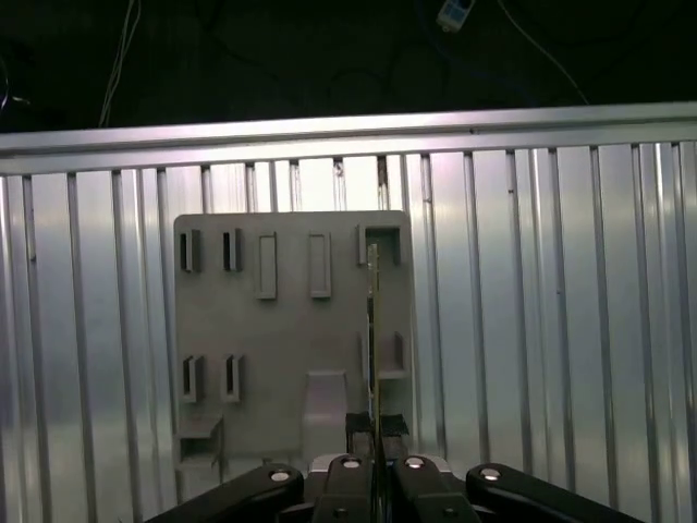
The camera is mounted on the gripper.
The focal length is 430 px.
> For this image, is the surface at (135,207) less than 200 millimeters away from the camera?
No.
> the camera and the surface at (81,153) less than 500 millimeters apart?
Yes.
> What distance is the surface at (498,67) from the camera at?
1254 millimeters.
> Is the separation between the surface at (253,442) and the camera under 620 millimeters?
Yes.
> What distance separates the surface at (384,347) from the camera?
380 millimeters.
